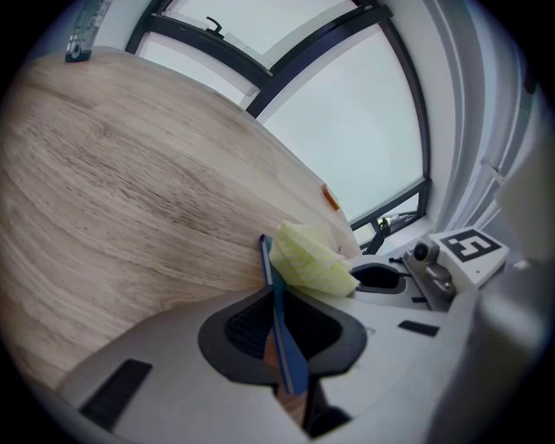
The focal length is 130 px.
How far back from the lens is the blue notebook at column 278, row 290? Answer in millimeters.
118 millimeters.

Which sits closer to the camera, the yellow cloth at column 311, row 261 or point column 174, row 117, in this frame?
The yellow cloth at column 311, row 261.

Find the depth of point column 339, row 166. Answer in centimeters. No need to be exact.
98 centimeters.

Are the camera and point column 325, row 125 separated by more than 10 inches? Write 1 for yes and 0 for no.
1

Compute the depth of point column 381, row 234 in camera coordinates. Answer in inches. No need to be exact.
50 inches.

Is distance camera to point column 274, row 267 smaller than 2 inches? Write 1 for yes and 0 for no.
0

